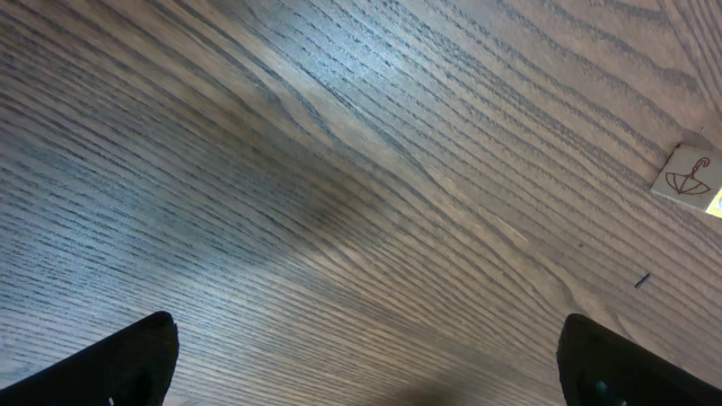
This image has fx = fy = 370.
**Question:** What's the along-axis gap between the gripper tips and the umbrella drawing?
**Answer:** Roughly 4.5 inches.

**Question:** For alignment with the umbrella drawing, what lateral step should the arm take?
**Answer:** 7.1 inches to the right.

